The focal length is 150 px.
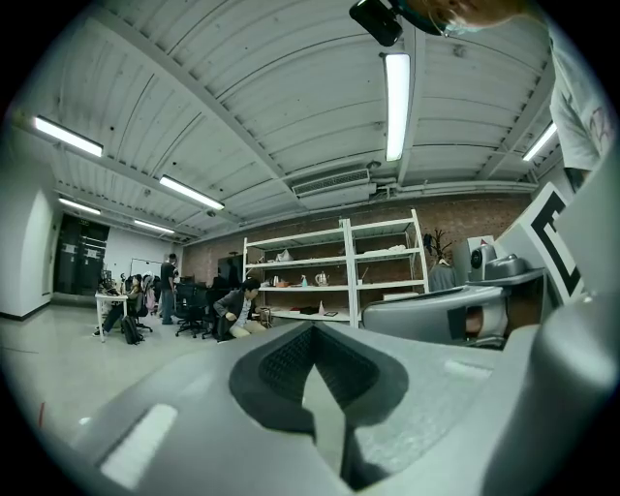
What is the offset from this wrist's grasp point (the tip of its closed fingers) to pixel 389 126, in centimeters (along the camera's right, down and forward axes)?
(73.7, -123.1, 94.8)

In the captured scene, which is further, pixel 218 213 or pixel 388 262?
pixel 218 213

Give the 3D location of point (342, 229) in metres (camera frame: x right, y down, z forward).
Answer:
(0.440, -0.290, 2.080)

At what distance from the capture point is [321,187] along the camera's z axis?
224.1 centimetres

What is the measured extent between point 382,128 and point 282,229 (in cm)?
261.6

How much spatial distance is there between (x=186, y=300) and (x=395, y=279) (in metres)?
4.316

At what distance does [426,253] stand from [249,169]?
3248 millimetres

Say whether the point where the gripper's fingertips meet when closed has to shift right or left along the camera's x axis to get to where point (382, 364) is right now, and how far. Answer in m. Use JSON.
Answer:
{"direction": "right", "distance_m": 0.034}

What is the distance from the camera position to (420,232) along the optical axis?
2211 millimetres

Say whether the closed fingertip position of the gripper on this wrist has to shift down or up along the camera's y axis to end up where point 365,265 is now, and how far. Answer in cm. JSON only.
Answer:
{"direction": "down", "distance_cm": 23.9}

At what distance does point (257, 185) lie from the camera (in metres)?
2.459

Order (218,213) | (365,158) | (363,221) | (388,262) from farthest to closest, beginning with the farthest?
(218,213) → (363,221) → (388,262) → (365,158)

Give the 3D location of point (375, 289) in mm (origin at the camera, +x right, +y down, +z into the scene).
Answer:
(1091, 693, 2364)

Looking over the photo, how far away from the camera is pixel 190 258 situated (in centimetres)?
458.7

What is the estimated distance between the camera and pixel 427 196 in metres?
2.235

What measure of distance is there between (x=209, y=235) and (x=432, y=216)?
5.867 m

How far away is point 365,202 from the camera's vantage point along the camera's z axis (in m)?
2.559

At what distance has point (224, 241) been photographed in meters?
3.949

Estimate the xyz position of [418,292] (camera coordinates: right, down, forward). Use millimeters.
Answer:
(1741, 708, 2053)

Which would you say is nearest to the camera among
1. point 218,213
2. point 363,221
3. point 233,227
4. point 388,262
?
point 388,262

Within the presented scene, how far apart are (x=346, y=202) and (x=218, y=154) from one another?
2280 millimetres

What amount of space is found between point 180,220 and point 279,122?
417.2 centimetres

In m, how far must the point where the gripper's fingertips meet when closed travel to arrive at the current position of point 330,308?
2.660

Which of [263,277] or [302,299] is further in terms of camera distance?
[263,277]

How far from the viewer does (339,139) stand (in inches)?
63.93

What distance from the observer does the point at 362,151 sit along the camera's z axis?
1.821m

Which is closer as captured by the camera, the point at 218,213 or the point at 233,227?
the point at 218,213
